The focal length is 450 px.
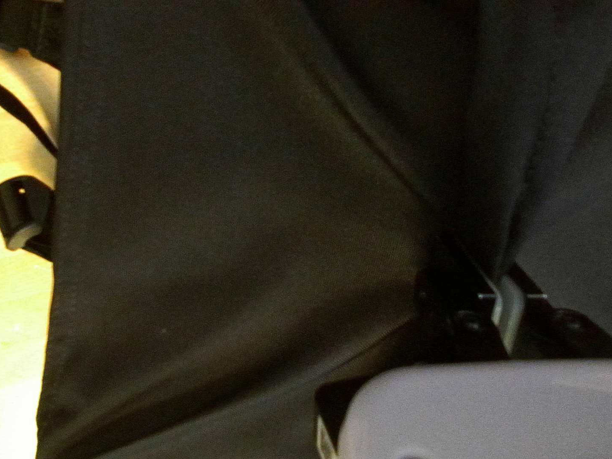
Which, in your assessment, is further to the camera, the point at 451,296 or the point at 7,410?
the point at 7,410

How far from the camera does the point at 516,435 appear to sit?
2.73 inches

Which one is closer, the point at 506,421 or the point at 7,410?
the point at 506,421

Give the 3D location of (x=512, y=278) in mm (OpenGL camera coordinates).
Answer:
(59, -14, -130)

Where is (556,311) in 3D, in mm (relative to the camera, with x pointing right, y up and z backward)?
(66, -22, -121)

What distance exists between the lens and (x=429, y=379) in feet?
0.26

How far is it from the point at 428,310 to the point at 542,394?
6.5 centimetres

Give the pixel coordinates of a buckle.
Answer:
(18, 213)

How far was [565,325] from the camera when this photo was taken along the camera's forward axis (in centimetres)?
11.6

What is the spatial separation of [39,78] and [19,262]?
115 mm

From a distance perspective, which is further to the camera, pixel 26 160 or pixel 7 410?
pixel 7 410

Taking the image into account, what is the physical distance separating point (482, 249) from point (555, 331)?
38 mm

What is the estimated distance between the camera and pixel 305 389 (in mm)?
172

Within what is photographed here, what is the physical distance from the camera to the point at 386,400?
76 mm

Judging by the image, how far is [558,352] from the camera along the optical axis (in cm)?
11.2

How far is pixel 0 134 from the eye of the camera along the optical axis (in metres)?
0.26

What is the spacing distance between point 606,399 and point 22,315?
0.32 metres

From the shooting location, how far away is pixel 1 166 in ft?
0.87
